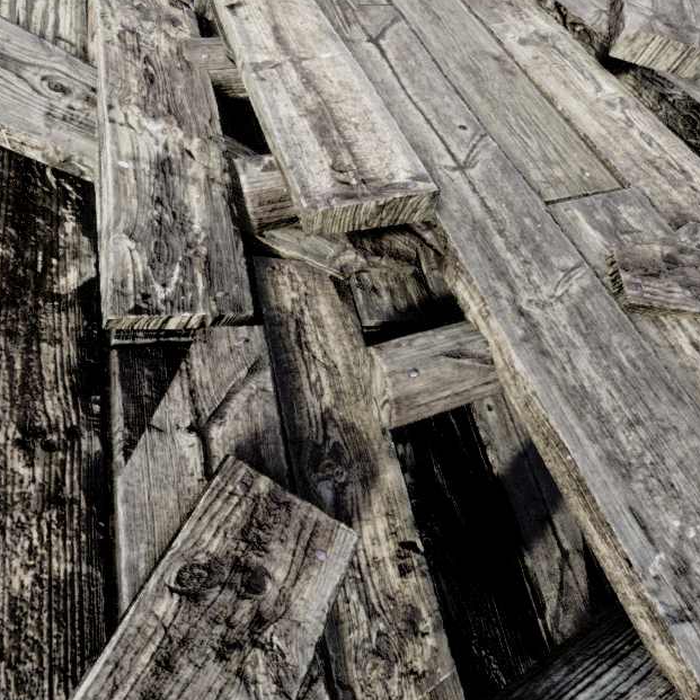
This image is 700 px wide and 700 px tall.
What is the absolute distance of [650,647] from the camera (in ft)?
3.50

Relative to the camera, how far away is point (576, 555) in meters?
2.09

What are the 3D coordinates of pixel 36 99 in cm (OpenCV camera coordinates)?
(-137, -109, 158)

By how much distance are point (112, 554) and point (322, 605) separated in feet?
2.39

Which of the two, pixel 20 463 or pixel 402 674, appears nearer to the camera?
pixel 20 463

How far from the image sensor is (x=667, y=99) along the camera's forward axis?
2151 millimetres

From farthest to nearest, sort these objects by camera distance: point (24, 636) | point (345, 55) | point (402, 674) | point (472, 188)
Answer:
point (345, 55)
point (472, 188)
point (402, 674)
point (24, 636)

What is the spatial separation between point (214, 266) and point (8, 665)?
1435 millimetres

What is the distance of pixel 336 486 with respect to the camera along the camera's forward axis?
1.60 metres

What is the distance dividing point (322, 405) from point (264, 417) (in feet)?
1.18

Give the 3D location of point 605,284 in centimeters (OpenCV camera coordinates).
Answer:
(108, -28, 152)

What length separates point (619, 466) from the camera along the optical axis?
1182 mm

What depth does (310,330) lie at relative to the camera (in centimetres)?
185

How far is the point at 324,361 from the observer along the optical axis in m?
1.82

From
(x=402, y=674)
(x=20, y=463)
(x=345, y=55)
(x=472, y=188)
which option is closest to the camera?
(x=20, y=463)

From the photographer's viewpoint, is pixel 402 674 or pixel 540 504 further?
pixel 540 504

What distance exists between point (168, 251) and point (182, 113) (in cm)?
87

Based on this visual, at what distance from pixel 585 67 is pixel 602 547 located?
2.87 meters

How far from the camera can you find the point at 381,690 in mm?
1385

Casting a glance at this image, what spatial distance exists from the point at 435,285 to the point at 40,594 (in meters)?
2.31

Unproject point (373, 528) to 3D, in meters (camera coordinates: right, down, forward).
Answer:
(0.11, 0.80, 1.61)

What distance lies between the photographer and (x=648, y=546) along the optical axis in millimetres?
1081
